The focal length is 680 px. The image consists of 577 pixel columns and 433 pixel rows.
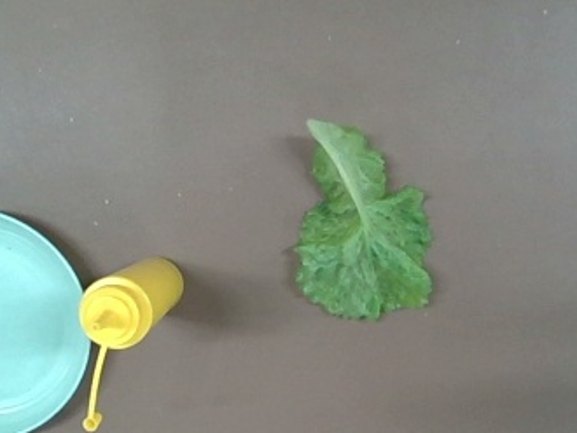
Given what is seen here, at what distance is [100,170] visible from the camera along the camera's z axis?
0.567 m

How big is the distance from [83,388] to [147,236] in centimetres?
14.6

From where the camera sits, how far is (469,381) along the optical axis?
1.872 feet

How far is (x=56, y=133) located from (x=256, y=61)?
0.570 ft

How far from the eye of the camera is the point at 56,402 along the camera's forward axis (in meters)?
0.557

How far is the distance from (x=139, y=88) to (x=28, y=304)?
8.01 inches

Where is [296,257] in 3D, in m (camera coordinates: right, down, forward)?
(0.007, 0.035, 0.569)

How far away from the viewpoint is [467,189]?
56.3 centimetres

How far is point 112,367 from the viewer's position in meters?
0.577

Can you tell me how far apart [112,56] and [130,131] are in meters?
0.061

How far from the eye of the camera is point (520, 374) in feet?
1.868

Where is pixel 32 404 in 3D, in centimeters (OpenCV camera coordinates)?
(-21.9, 16.1, 56.5)

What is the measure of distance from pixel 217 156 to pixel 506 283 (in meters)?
0.264

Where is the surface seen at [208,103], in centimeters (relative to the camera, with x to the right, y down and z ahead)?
(-6.5, -9.1, 56.2)

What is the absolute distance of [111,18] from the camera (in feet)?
1.836

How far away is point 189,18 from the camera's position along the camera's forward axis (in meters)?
0.559

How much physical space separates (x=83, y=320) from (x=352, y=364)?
24.5 centimetres

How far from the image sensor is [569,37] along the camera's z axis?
0.554 meters
